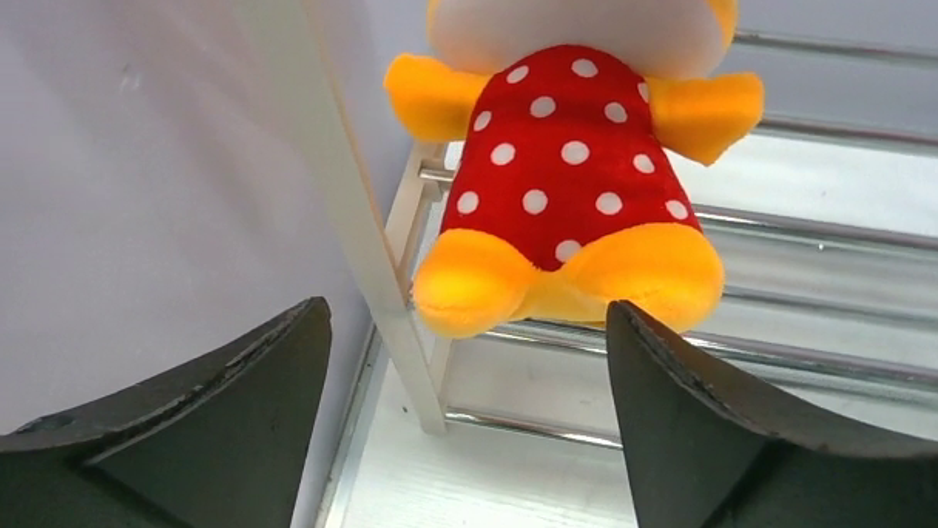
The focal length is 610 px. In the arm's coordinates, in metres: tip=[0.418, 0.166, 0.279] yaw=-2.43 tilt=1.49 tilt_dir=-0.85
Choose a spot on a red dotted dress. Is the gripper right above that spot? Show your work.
Red dotted dress: pixel (563, 169)
Where the gripper would land: (496, 515)
Error right in the picture: about 0.026 m
Error up in the picture: about 0.055 m
Picture right, in the arm's axes = (cos(yaw), sin(yaw)) = (cos(-2.43), sin(-2.43)) = (-0.757, -0.653)
Picture up, in the arm's axes = (-sin(yaw), cos(yaw)) = (0.653, -0.757)
Move = error right * picture right + error up * picture up = 0.026 * (-0.757, -0.653) + 0.055 * (0.653, -0.757) = (0.016, -0.059) m
Target = tip + move = (0.418, 0.166) + (0.016, -0.059) = (0.434, 0.107) m
Length of the move = sqrt(0.016^2 + (-0.059)^2) = 0.061 m
Lined up (within 0.02 m)? 0.061 >= 0.02, so no
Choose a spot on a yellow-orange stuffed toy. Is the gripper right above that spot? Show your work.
Yellow-orange stuffed toy: pixel (580, 27)
Where the gripper would land: (496, 515)
Error right in the picture: about 0.034 m
Error up in the picture: about 0.107 m
Picture right, in the arm's axes = (cos(yaw), sin(yaw)) = (cos(-2.43), sin(-2.43)) = (-0.757, -0.653)
Picture up, in the arm's axes = (-sin(yaw), cos(yaw)) = (0.653, -0.757)
Move = error right * picture right + error up * picture up = 0.034 * (-0.757, -0.653) + 0.107 * (0.653, -0.757) = (0.044, -0.103) m
Target = tip + move = (0.418, 0.166) + (0.044, -0.103) = (0.462, 0.063) m
Length of the move = sqrt(0.044^2 + (-0.103)^2) = 0.112 m
Lined up (within 0.02 m)? 0.112 >= 0.02, so no
